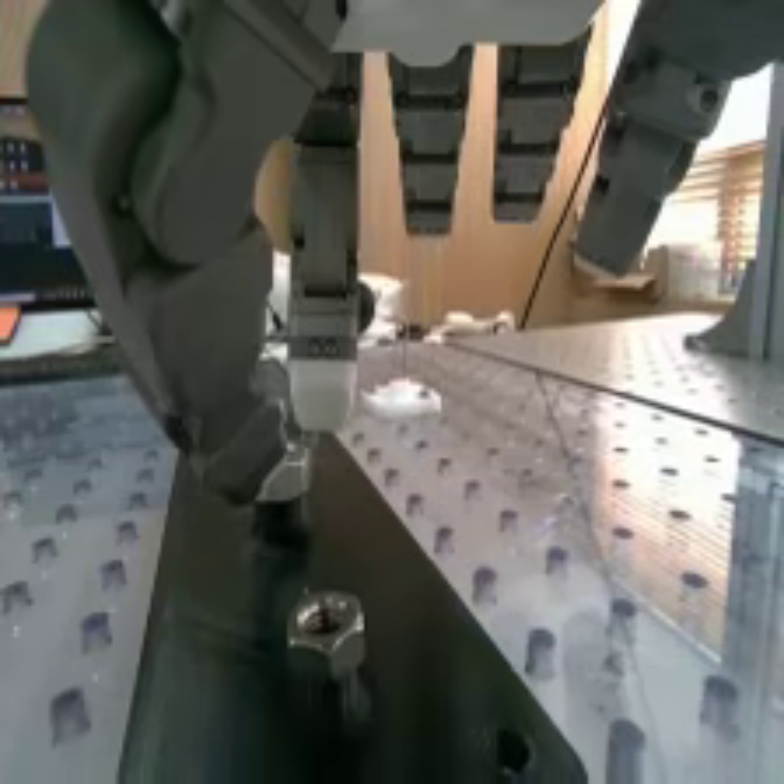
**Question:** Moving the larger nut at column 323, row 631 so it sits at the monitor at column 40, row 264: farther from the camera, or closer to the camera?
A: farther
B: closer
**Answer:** A

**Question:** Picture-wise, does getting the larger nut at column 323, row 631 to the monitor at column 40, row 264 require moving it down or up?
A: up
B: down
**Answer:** A

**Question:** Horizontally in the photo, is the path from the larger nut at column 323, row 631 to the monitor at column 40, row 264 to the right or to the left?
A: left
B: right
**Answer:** A

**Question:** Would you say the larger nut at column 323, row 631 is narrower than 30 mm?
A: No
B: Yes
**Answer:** B

